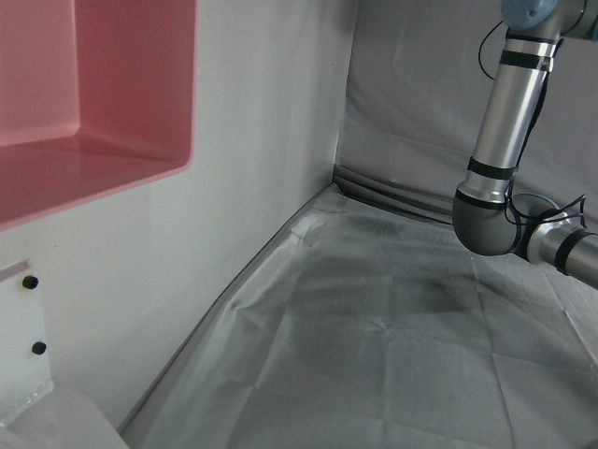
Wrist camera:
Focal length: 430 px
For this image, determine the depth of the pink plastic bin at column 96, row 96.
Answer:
I'd say 34.3 cm.
